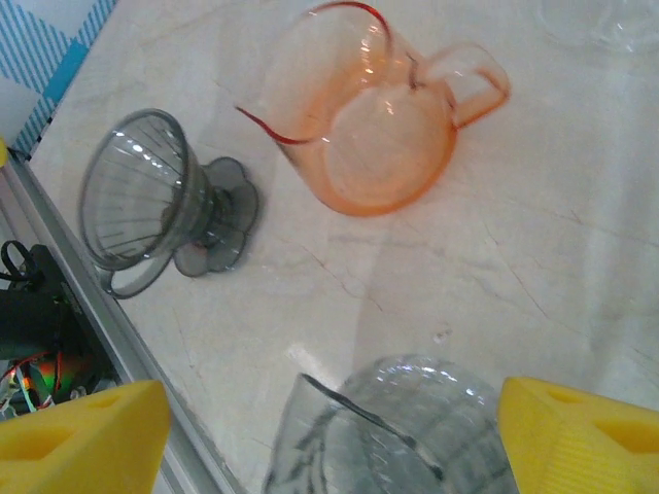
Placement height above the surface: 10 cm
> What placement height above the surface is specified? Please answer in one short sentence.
The specified placement height above the surface is 10 cm.
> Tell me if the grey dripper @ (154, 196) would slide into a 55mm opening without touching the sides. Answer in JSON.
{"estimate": false}
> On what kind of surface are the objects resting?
A pale, marble-patterned surface
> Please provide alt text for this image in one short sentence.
Transparent orange and grey vessels stand on a pale veined surface, with yellow gripper fingers at the lower edges.
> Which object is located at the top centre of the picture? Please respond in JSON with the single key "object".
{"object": "transparent orange glass pitcher with a handle"}
